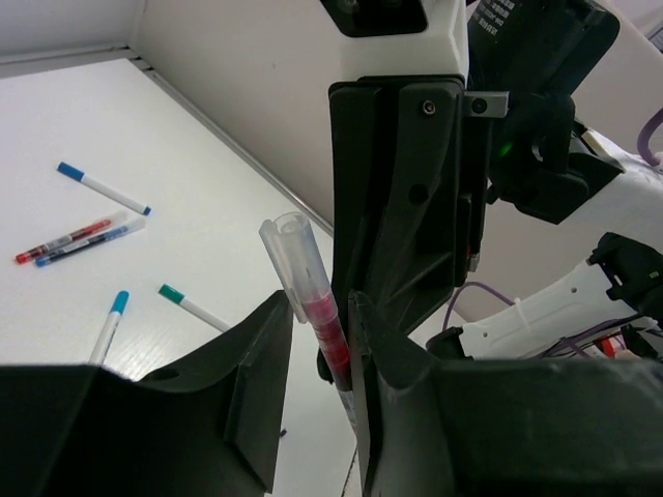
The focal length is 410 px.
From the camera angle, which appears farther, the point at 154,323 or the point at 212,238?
the point at 212,238

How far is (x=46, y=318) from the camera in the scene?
0.42 m

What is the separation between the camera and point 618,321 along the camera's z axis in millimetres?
444

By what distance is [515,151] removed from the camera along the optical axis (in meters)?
0.26

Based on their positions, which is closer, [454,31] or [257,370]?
[257,370]

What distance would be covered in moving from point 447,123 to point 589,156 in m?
0.17

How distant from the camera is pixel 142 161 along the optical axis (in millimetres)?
624

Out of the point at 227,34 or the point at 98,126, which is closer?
the point at 98,126

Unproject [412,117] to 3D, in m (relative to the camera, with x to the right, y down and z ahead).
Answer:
(0.031, -0.052, 0.161)

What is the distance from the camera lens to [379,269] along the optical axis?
0.17 metres

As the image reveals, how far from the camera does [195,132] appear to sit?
0.74 meters

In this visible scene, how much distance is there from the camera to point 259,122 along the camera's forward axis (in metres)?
0.84

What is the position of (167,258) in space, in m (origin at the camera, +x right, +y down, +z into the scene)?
(-0.228, 0.013, 0.548)

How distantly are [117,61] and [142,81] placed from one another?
0.173 ft

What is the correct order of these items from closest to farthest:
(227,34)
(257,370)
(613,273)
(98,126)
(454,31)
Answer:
1. (257,370)
2. (454,31)
3. (613,273)
4. (98,126)
5. (227,34)

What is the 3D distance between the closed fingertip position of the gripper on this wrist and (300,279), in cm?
2.2

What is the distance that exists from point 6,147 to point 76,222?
12.8 centimetres

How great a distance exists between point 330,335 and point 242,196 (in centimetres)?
60.6

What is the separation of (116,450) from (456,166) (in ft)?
0.52

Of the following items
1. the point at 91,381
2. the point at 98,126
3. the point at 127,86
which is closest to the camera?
the point at 91,381

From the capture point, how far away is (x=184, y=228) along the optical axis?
1.961 feet

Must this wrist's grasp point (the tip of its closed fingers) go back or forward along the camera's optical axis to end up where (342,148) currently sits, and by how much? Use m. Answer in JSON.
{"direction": "forward", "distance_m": 0.027}

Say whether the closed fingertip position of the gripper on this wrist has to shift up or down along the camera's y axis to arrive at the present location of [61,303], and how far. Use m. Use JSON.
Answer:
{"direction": "down", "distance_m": 0.041}

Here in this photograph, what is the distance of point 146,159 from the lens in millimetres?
629

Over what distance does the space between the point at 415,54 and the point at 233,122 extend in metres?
0.75

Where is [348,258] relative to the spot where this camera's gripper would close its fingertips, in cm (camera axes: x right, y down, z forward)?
(1.2, -1.4, 2.3)

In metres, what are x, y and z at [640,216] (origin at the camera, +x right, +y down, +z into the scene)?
(0.246, -0.026, 0.324)
